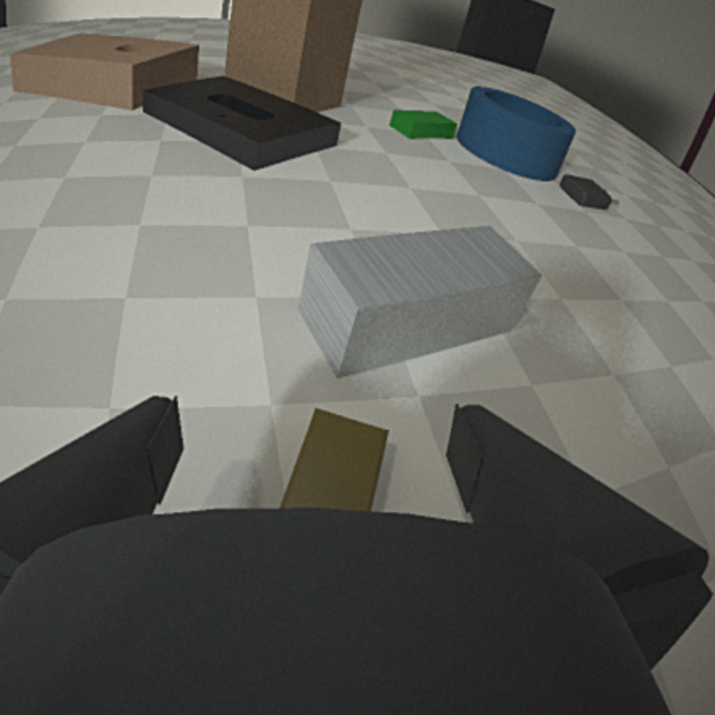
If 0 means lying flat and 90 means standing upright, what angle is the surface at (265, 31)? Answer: 90 degrees
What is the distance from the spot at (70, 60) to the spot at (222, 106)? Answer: 6.1 in
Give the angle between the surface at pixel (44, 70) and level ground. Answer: 90 degrees
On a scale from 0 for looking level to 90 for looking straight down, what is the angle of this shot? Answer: 46 degrees
